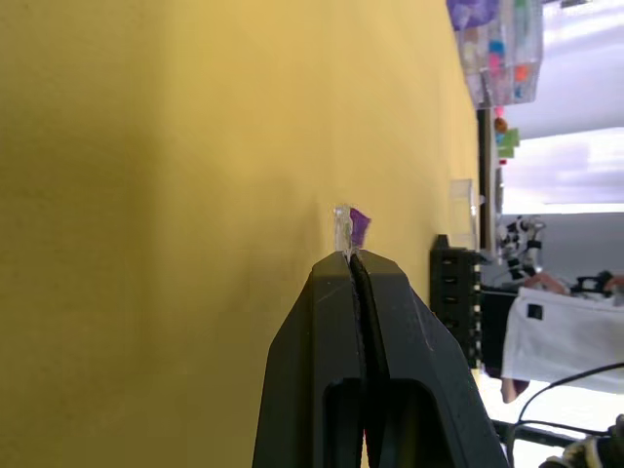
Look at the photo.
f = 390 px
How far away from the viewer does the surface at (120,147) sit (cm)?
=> 5.9
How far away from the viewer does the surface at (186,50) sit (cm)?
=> 7.4
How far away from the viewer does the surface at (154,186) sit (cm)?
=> 6.5
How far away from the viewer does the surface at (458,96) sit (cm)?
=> 48.2
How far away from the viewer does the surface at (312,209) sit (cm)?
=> 11.6
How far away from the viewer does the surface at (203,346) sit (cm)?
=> 7.2
